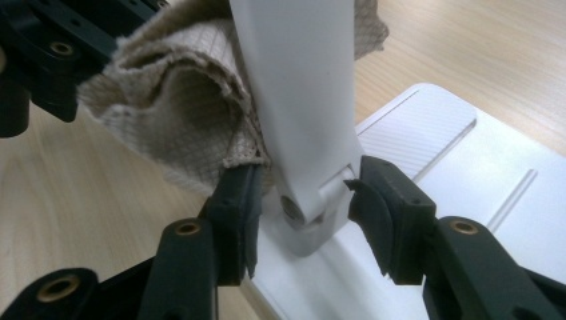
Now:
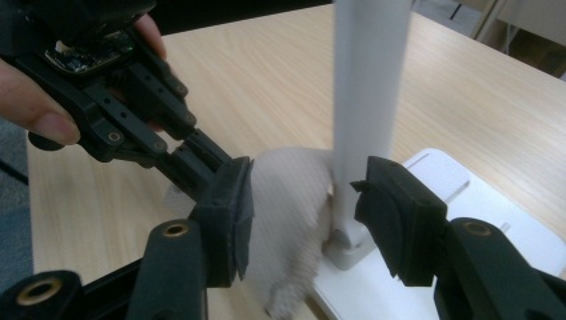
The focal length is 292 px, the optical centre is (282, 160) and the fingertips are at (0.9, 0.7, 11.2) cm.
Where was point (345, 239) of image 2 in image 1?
[295, 210]
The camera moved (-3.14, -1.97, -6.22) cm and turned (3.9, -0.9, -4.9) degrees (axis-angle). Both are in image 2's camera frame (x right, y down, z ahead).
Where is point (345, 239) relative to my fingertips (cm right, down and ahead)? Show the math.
In image 1: (295, 210)
Lens distortion: small
Without the rotation = (295, 210) rotated by (-3.9, 0.9, 4.9) degrees = (295, 232)
Shift in x = 295 - 345 = -50 px
Pixels from centre = 295 - 282 = 13 px
Depth = (focal length × move right - pixels from centre × move ahead) / shift = (292 × (-3.14) - 13 × (-6.22)) / (-50) = (-916.88 - (-80.86)) / (-50) = -836.02 / (-50) = 16.7 cm
Right of the camera = (x - centre x) × depth / focal length = (345 - 282) × 16.7 / 292 = 3.6 cm
Down from the camera = (y - centre y) × depth / focal length = (239 - 160) × 16.7 / 292 = 4.5 cm
Offset = (right, down, depth) - fingertips = (3.6, 4.5, 16.7) - (0.9, 0.7, 11.2) = (2.7, 3.8, 5.5) cm
Between the fingers? no
